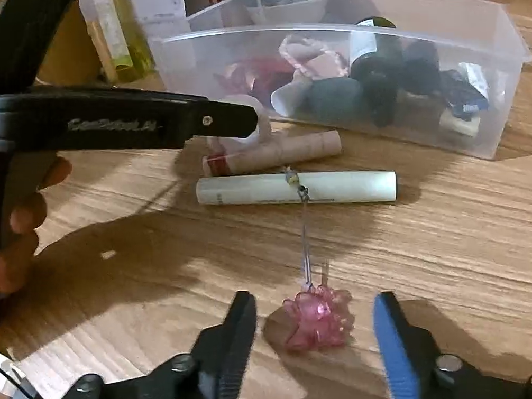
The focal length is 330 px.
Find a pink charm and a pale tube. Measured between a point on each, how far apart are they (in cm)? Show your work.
Pink charm: pixel (319, 309), depth ≈ 12.9 cm
Pale tube: pixel (284, 150), depth ≈ 18.8 cm
Difference across the image ≈ 8.0 cm
Depth difference = 18.8 - 12.9 = 5.9 cm
Total distance = sqrt(difference across the image^2 + depth difference^2) = sqrt(8.0^2 + 5.9^2) = 9.9 cm
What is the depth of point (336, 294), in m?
0.137
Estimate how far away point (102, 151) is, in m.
0.248
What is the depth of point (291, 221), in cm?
16.7
